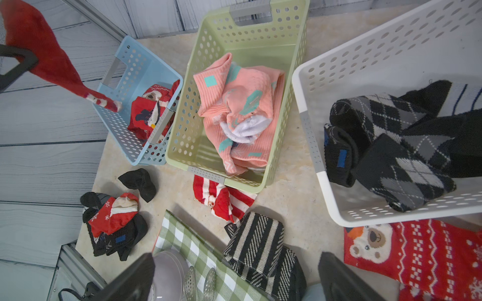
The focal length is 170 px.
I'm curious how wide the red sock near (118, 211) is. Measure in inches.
Maybe 3 inches.
